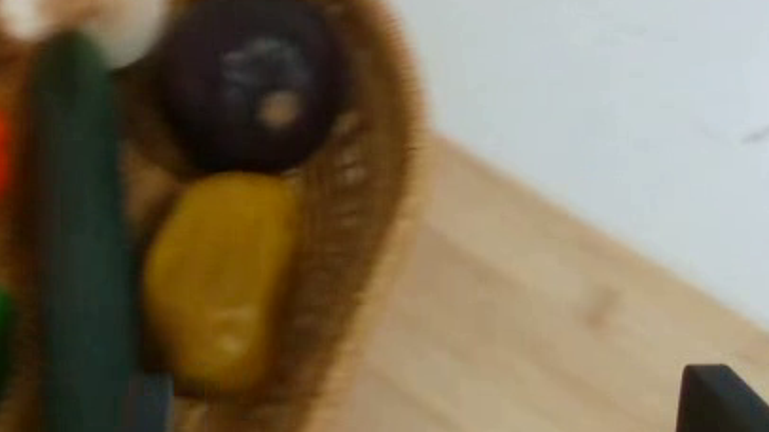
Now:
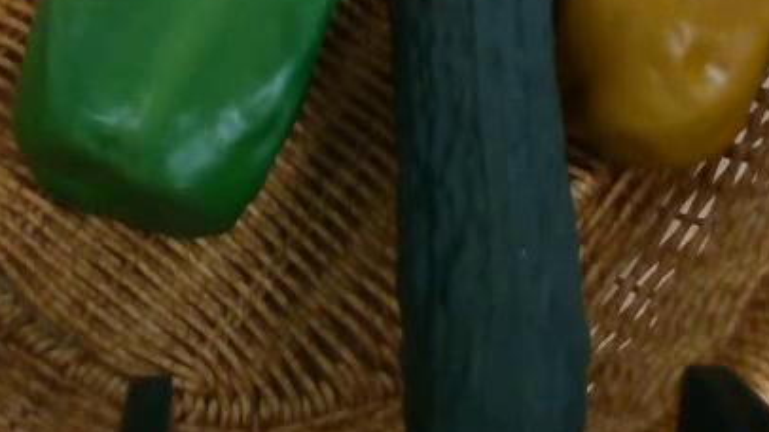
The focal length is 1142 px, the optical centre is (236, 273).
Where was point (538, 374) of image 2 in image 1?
out of view
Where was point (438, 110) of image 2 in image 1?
[56, 391]
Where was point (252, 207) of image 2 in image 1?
out of view
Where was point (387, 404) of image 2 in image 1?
out of view
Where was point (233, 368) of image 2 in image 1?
out of view
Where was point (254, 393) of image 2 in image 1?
out of view
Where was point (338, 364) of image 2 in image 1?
out of view
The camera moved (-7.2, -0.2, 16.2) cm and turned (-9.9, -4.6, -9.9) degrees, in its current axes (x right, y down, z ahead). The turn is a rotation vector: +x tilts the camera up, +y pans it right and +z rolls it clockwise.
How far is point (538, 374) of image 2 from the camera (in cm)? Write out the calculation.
In image 1: out of view, so can't triangulate
Estimated depth ≈ 20.0 cm
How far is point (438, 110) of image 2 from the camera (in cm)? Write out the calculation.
In image 1: (56, 391)
Lens distortion: small
Corrected for the turn = (56, 391) rotated by (9.9, 4.6, 9.9) degrees = (148, 169)
Parallax in x = 148 − 438 = -290 px
Pixels from centre = 148 − 236 = -88 px
Depth = (focal length × move right − pixels from centre × move ahead) ÷ parallax = (1142 × (-7.2) − (-88) × 16.2) ÷ (-290) = (-8222.4 − (-1425.6)) ÷ (-290) = -6796.8 ÷ (-290) = 23.4 cm
